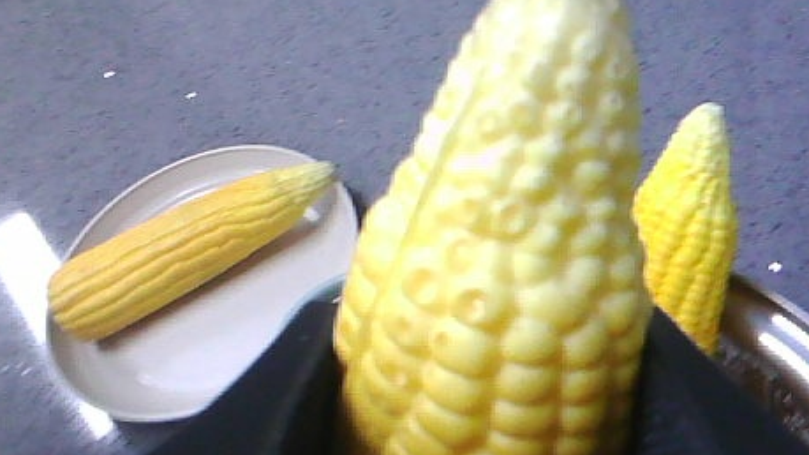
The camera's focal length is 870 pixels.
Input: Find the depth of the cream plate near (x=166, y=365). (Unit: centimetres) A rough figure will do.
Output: The camera is 51cm from the cream plate near (x=166, y=365).
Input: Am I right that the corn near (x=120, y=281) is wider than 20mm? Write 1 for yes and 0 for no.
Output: 1
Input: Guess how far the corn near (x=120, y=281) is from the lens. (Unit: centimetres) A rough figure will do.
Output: Looks like 51cm.
